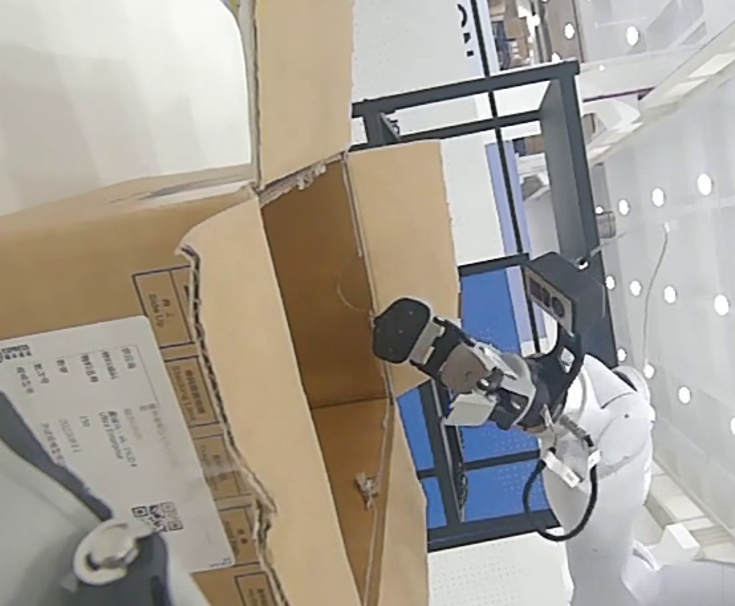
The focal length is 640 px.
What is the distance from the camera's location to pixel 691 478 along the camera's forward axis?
631.0 cm

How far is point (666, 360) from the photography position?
6.67 m

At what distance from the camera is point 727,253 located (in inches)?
225.08

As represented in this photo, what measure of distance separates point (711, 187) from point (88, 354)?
21.656 ft

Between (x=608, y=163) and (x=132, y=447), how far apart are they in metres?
7.66

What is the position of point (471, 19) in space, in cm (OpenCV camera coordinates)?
(50.3, -137.1, 314.6)

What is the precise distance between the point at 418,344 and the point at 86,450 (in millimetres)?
297

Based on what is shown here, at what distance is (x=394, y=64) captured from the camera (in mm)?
3189

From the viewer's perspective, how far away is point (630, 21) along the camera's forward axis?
20.672 ft

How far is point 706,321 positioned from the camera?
6.08 m

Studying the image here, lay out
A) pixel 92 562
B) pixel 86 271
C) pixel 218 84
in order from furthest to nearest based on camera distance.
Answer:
pixel 218 84, pixel 86 271, pixel 92 562

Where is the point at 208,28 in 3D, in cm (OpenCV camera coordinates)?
(-17.9, -31.4, 79.7)

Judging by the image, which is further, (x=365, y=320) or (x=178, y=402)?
(x=365, y=320)

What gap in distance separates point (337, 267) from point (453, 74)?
2.82 metres

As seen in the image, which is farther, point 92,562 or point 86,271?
point 86,271

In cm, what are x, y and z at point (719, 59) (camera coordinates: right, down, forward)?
(301.1, -213.8, 520.4)

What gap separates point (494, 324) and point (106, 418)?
9.821 feet

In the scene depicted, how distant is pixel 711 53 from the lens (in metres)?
5.04

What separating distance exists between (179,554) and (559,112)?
1.00 meters

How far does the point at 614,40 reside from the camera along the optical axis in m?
6.48

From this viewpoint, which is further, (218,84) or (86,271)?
(218,84)

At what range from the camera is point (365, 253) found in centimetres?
56.8

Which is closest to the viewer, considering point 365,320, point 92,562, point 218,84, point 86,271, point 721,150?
point 92,562
